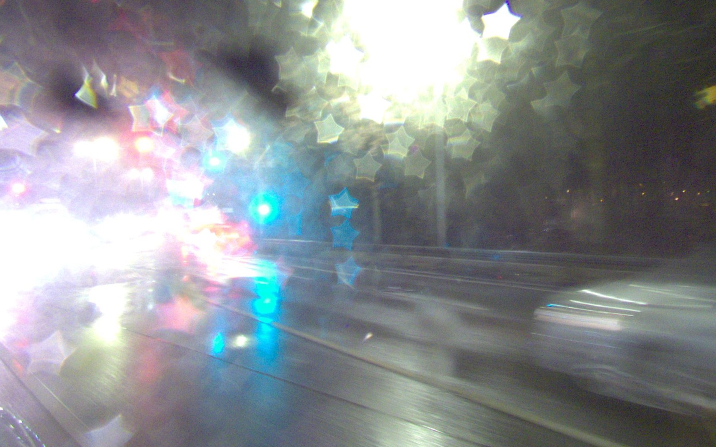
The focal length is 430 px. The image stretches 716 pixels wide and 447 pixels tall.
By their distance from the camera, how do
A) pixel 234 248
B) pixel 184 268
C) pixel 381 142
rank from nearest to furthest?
pixel 184 268
pixel 381 142
pixel 234 248

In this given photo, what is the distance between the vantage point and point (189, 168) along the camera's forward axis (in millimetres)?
25487

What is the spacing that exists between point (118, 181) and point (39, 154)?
3074 cm

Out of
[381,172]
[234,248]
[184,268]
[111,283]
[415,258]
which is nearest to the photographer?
[111,283]

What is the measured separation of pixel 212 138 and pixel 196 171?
216 cm

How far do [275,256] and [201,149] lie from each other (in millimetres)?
8318

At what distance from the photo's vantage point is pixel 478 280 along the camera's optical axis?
1169 cm

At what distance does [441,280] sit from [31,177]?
3800 centimetres

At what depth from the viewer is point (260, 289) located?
1064 cm

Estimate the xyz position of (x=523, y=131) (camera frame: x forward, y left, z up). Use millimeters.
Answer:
(19709, -7683, 4145)

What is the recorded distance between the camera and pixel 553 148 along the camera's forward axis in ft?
45.9

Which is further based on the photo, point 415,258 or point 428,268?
point 415,258

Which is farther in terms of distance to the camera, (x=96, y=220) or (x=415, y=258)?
(x=96, y=220)

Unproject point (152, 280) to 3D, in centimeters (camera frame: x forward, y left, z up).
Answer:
(1295, 618, -168)

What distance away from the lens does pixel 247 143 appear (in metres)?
28.5

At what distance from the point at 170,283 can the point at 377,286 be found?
6.08 metres

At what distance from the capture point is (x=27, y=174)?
1409 inches

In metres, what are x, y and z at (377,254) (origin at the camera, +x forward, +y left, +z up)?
(16.24, -0.76, -1.17)

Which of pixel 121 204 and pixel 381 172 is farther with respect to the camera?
pixel 381 172

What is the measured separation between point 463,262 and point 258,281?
7.46 m

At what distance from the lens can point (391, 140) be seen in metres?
19.9

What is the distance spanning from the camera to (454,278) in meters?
12.4

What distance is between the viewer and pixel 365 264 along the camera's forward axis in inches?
630
